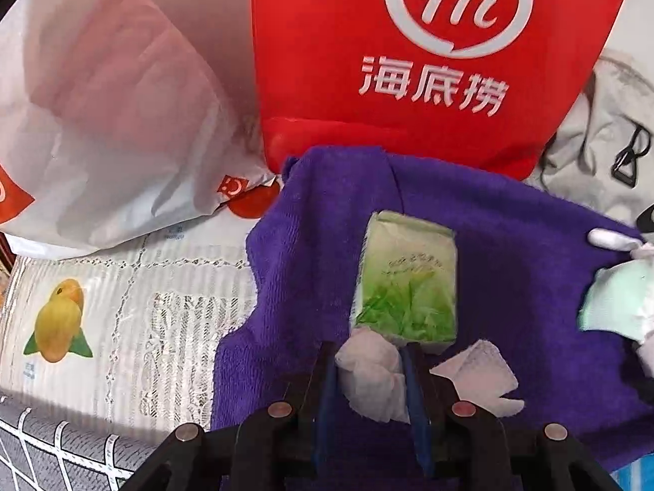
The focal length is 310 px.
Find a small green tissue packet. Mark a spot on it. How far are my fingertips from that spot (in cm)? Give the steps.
Where the fingertips would meet: at (368, 352), depth ~ 13.1 cm
Small green tissue packet: at (404, 299), depth ~ 15.7 cm
Ahead = object depth - fingertip depth = 15.7 - 13.1 = 2.6 cm
Right of the fingertips ~ 1.8 cm
Down from the fingertips ~ -2.1 cm
Total distance = sqrt(ahead**2 + right**2 + down**2) = sqrt(2.6**2 + 1.8**2 + (-2.1)**2) = 3.8 cm
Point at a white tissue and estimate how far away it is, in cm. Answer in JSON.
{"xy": [479, 373], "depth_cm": 12.8}
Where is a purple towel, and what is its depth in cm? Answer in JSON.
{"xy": [529, 265], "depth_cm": 21.5}
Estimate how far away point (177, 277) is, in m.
0.17
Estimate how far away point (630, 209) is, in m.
0.22
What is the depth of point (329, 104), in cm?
17.7
